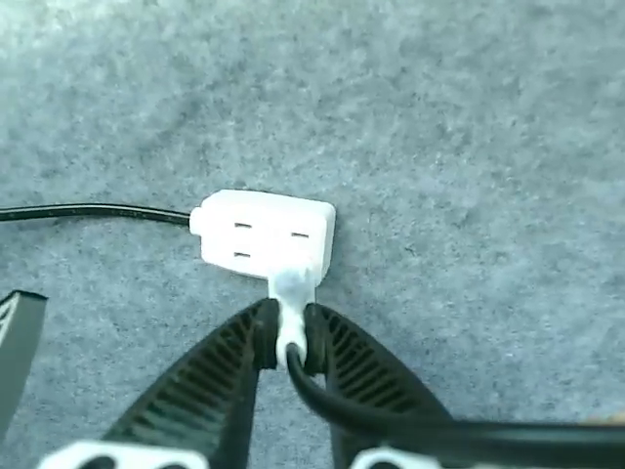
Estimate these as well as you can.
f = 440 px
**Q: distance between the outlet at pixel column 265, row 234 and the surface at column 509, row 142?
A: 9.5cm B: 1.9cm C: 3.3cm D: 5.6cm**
A

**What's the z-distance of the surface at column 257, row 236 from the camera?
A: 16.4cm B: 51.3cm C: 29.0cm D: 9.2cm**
A

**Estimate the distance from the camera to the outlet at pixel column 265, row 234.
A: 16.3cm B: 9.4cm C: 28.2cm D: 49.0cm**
A

